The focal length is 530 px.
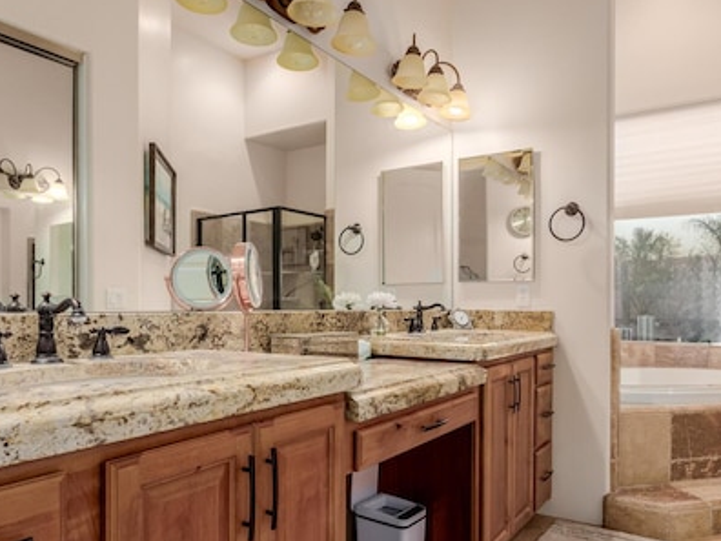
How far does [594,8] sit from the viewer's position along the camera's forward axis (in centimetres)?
271

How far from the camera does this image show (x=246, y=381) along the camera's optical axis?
0.98 m

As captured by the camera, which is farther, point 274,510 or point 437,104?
point 437,104

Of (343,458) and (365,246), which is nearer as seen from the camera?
(343,458)

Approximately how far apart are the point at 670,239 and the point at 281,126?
10.8ft

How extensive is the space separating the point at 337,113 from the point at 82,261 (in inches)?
52.8

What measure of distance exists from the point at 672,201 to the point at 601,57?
5.84 feet

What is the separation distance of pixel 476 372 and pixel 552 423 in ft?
3.66

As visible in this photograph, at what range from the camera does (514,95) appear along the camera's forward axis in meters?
2.92

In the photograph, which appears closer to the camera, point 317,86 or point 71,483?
point 71,483

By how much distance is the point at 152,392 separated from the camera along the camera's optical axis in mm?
839

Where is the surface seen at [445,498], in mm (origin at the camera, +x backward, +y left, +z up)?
(-1953, -323, -866)

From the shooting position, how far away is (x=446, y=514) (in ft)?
6.39

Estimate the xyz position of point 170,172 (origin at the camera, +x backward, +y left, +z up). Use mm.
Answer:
(-1633, 561, 286)

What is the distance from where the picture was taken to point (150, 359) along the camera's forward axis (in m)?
1.38

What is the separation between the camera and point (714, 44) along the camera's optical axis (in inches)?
150

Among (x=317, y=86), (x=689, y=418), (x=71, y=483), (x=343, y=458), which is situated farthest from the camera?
(x=689, y=418)

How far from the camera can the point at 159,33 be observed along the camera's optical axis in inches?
64.9

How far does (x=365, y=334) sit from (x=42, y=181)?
142cm

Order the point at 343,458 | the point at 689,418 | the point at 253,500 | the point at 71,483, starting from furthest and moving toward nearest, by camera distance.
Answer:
the point at 689,418, the point at 343,458, the point at 253,500, the point at 71,483

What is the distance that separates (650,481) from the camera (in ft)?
8.55

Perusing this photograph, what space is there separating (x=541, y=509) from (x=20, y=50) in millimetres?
2816

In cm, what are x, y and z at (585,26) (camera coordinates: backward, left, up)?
(-272, -113, 122)
